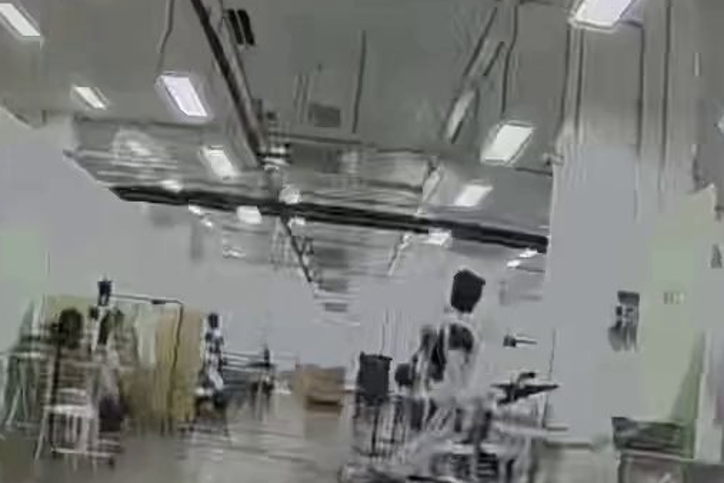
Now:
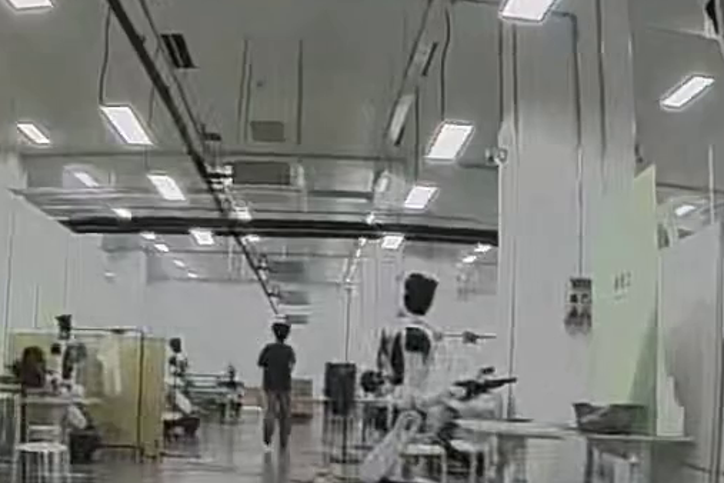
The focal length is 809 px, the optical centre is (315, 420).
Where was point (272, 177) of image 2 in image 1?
[324, 162]
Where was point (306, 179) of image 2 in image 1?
[358, 167]
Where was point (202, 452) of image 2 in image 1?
[230, 430]
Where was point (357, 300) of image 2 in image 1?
[398, 293]
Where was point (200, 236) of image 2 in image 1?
[247, 215]
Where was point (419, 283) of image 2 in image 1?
[467, 281]
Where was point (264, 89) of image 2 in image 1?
[324, 73]
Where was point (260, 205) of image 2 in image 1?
[309, 188]
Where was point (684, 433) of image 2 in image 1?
[721, 458]
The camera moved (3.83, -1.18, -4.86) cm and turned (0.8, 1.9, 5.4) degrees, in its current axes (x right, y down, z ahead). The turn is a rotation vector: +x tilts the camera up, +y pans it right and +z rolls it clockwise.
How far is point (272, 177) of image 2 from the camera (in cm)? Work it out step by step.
Match in image 1: (324, 162)
Lens distortion: too large to triangulate
Depth by eye ≈ 782.8 cm
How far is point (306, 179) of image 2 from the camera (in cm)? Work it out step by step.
Match in image 1: (358, 167)
Lens distortion: too large to triangulate
Depth by eye ≈ 794.7 cm
